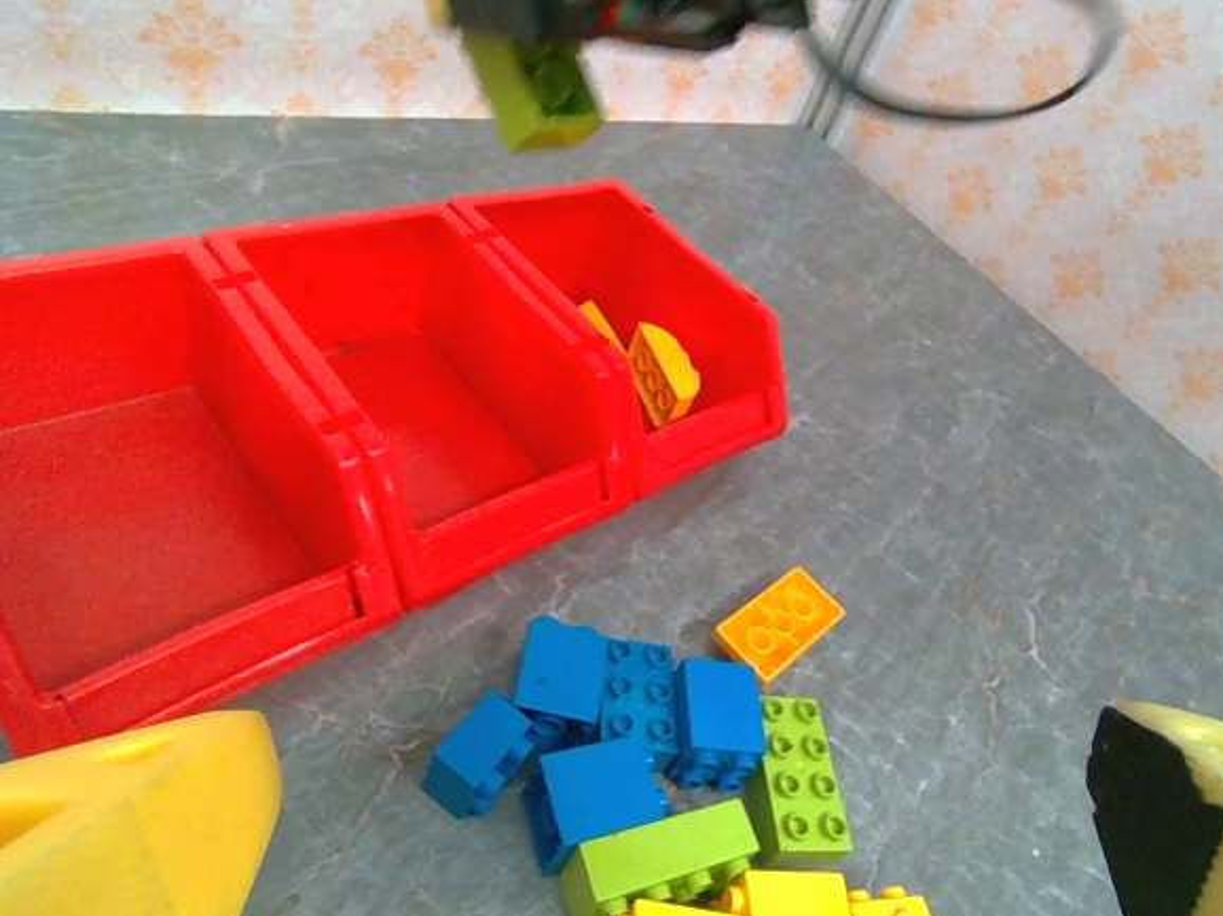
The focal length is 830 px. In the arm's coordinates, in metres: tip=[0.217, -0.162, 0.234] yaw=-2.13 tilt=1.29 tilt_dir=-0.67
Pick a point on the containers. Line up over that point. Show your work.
Containers: at (381, 568)
Where the gripper would land: below the picture
Error right in the picture ≈ -0.050 m
Error up in the picture ≈ 0.146 m
Picture right, in the arm's axes = (cos(yaw), sin(yaw)) = (cos(-2.13), sin(-2.13)) = (-0.531, -0.848)
Picture up, in the arm's axes = (-sin(yaw), cos(yaw)) = (0.848, -0.531)
Move = error right * picture right + error up * picture up = -0.050 * (-0.531, -0.848) + 0.146 * (0.848, -0.531) = (0.150, -0.035) m
New position = tip + move = (0.217, -0.162) + (0.150, -0.035) = (0.367, -0.197) m
Distance to move = sqrt(0.150^2 + (-0.035)^2) = 0.154 m
Already lined up (within 0.02 m)? 0.154 >= 0.02, so no
